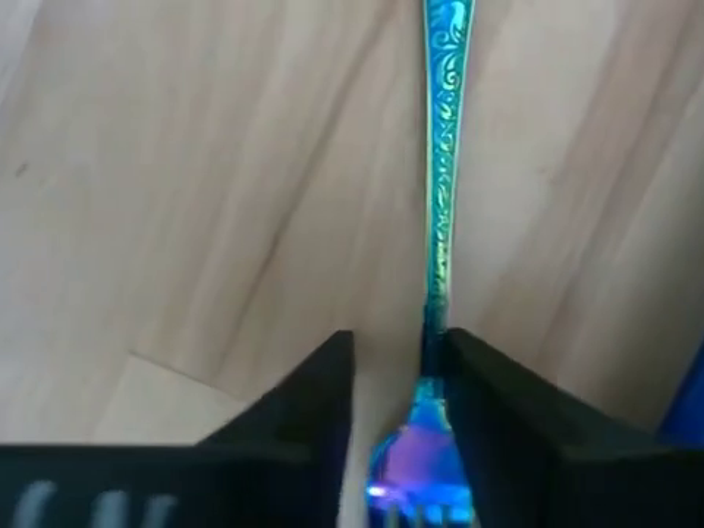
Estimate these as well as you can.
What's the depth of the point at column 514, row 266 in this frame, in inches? 4.2 in or so.
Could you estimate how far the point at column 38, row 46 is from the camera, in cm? Its depth is about 10.5 cm.
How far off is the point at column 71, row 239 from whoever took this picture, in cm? I'd estimate 10.8 cm.
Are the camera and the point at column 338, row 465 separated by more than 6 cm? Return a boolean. true
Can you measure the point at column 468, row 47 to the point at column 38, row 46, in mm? It comes to 95 mm.
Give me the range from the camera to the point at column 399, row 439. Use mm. The camera is 104 mm from the point at column 399, row 439.
